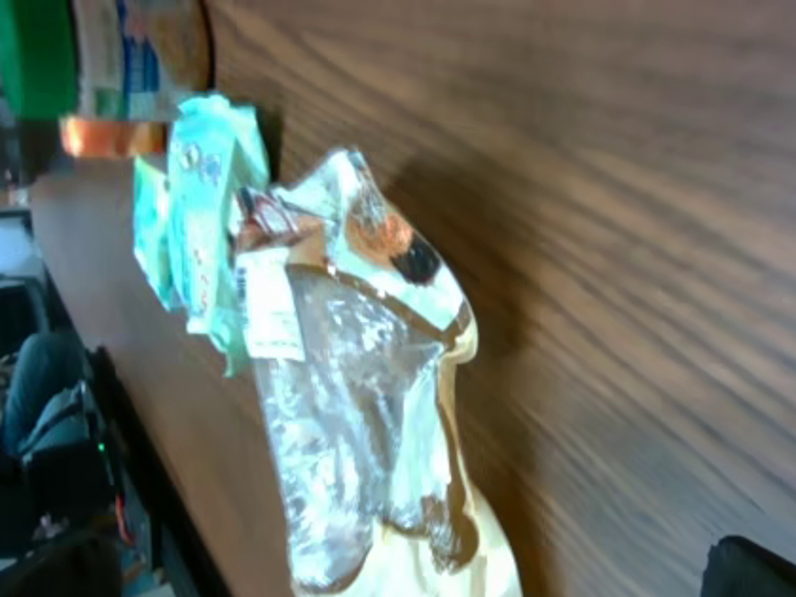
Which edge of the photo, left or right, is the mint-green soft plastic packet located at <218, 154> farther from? right
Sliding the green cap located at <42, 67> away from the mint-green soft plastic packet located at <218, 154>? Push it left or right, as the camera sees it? left
